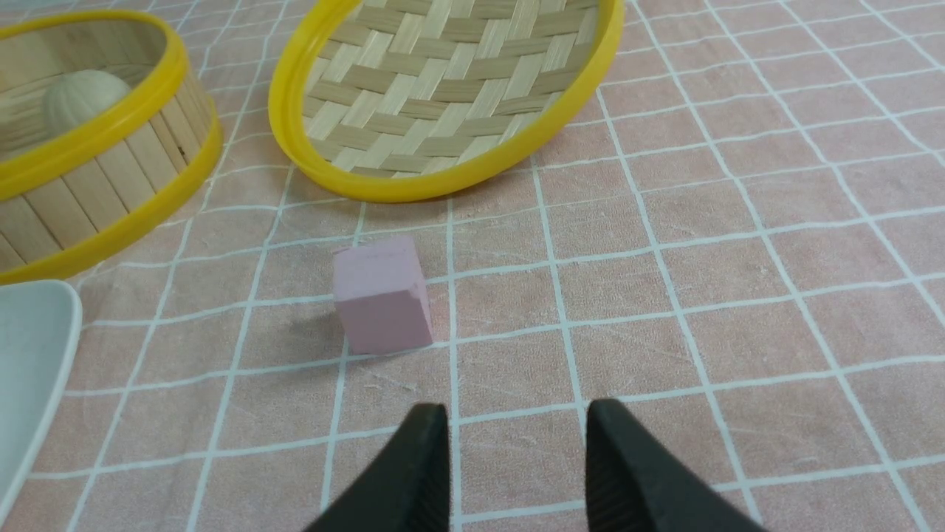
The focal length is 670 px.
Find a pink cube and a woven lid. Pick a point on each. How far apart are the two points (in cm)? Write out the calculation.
Pink cube: pixel (382, 304), depth ≈ 26.7 cm
Woven lid: pixel (441, 72), depth ≈ 42.2 cm
Difference in the image plane ≈ 14.0 cm
Depth difference = 42.2 − 26.7 = 15.5 cm
Distance = √(difference in the image plane² + depth difference²) = √(14.0² + 15.5²) = 20.9 cm
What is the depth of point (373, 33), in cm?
45.4
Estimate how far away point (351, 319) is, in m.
0.271
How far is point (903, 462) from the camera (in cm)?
21.9
